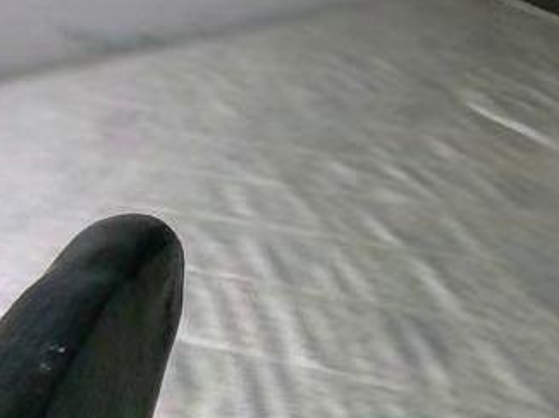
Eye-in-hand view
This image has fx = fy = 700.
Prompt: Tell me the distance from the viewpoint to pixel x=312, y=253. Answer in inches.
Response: 29.8

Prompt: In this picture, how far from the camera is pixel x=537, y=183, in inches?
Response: 31.8

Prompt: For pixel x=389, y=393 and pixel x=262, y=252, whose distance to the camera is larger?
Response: pixel x=262, y=252

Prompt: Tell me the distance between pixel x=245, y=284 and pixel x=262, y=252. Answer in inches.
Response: 2.2

